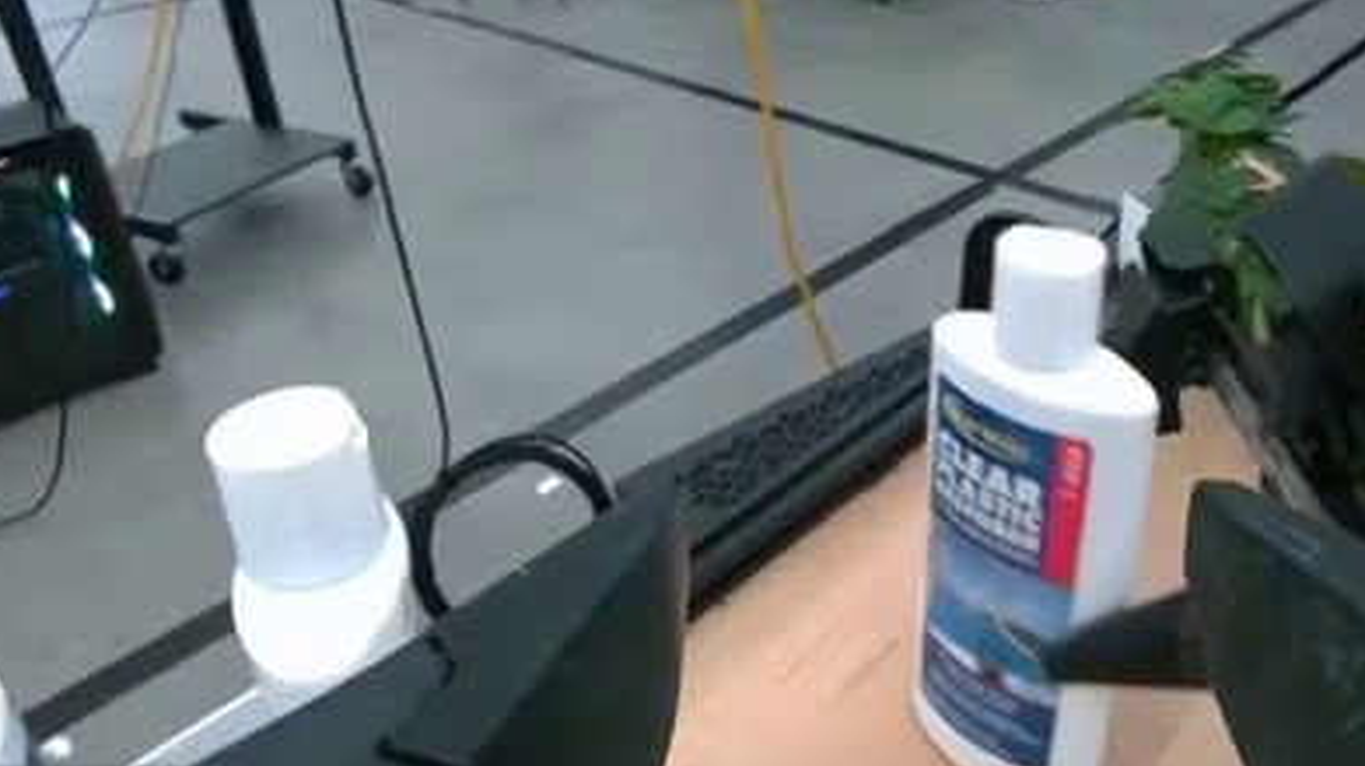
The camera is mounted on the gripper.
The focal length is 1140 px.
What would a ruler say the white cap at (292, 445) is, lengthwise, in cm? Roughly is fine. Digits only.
4

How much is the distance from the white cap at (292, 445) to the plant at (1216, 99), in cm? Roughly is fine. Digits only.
44

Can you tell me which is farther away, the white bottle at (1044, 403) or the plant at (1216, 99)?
plant

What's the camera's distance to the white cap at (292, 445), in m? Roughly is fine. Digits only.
0.20

